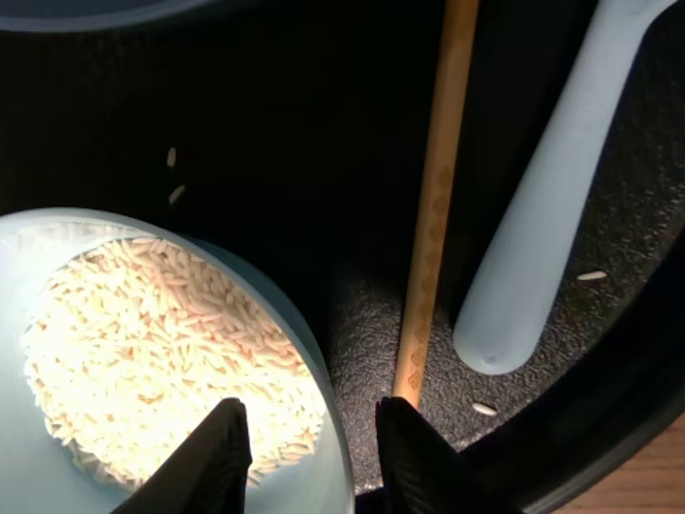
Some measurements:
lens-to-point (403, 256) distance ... 13 cm.
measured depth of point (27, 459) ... 14 cm.
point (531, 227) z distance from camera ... 12 cm.
